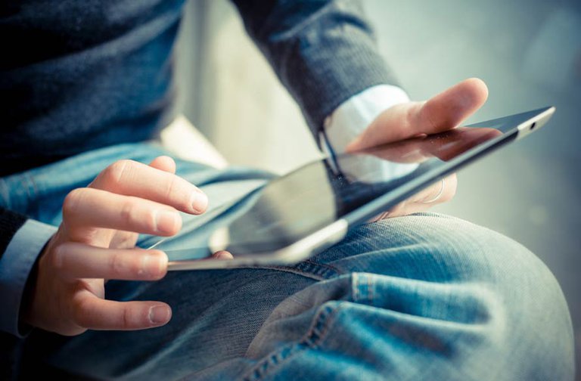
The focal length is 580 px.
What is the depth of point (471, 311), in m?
0.298
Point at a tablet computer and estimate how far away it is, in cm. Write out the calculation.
Position in the image: (343, 194)
Edge pixels: (168, 267), (552, 109)
Size in the image = √((552 - 168)² + (267 - 109)²) = 415 px
Actual size ≈ 23.0 cm
Depth = focal length × actual size / size in the image = 580 × 23.0 / 415 = 32.1 cm
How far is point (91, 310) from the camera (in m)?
0.349
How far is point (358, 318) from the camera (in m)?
0.293
